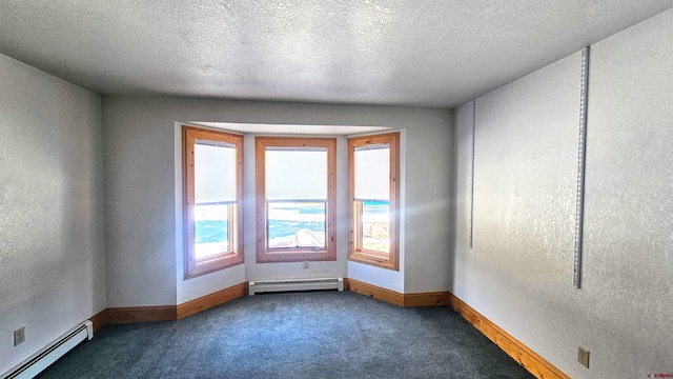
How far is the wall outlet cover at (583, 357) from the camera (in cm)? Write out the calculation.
Opposite edges: (579, 346), (588, 368)
Real size ≈ 15.7 cm
Apparent size = √((588 − 579)² + (368 − 346)²) = 24 px
Focal length ≈ 310 px
Depth = focal length × real size ÷ apparent size = 310 × 15.7 ÷ 24 = 202.8 cm
